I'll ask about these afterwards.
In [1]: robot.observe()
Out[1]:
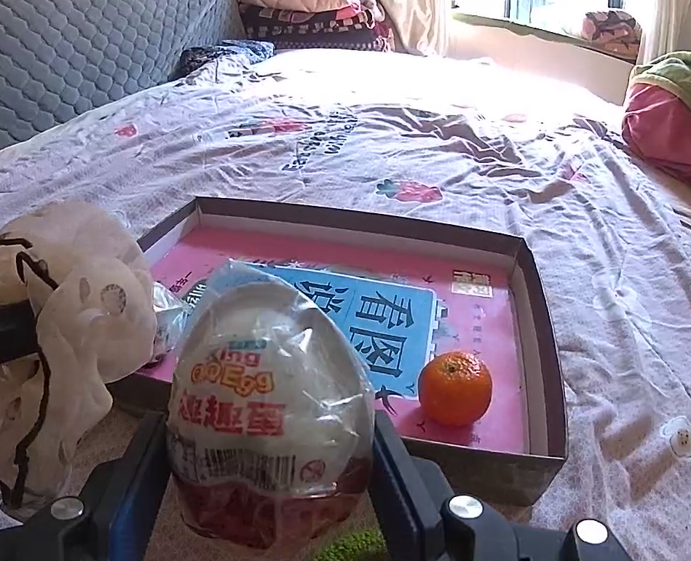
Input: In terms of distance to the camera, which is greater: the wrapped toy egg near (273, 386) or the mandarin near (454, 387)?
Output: The mandarin lies farther out.
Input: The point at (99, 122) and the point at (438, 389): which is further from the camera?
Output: Probably the point at (99, 122).
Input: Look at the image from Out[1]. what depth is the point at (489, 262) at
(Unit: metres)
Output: That's 0.368 m.
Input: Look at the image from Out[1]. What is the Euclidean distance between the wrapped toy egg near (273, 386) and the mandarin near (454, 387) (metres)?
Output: It's about 0.145 m.
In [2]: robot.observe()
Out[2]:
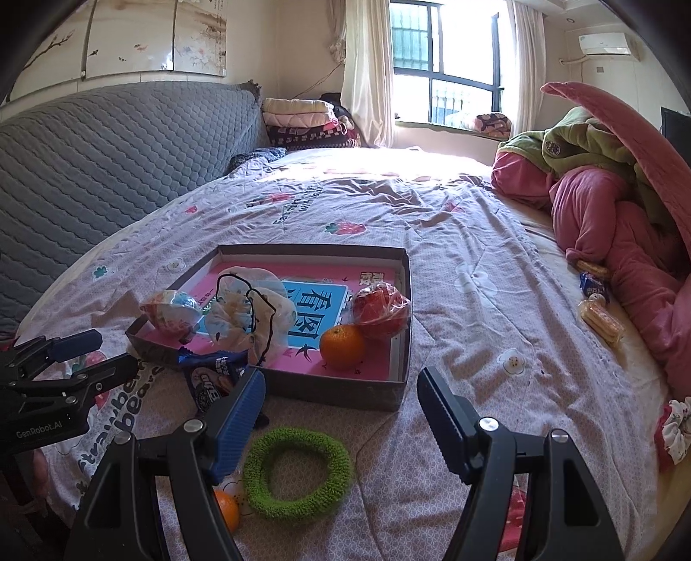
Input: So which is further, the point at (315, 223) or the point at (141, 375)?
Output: The point at (315, 223) sits farther back.
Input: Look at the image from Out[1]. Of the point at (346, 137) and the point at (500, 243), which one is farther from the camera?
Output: That's the point at (346, 137).
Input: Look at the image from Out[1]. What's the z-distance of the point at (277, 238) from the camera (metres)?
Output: Roughly 0.396 m from the viewpoint.
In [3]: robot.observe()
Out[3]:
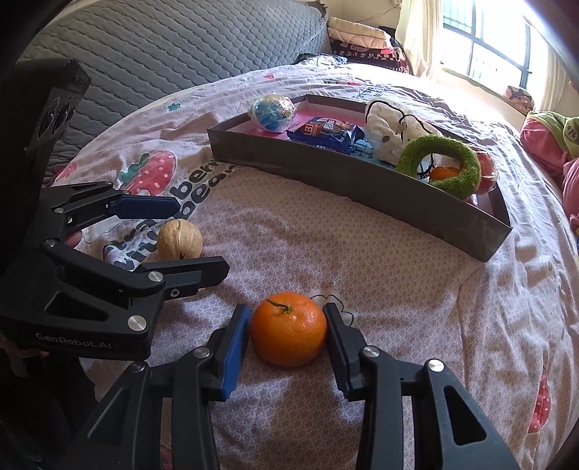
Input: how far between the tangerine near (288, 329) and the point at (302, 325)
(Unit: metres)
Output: Roughly 0.006 m.
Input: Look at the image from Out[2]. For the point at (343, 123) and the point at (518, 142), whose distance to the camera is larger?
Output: The point at (343, 123) is further.
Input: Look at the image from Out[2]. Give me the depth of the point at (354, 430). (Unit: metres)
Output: About 0.184 m from the camera.
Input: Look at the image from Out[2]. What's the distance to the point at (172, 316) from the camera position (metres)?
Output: The depth is 0.244 m.
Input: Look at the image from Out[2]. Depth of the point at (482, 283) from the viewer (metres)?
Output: I'd estimate 0.338 m.
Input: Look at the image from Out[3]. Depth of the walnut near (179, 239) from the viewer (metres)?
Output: Looks like 0.128 m.
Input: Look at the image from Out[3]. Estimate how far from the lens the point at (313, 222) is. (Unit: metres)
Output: The camera is 0.152 m from the point at (313, 222).
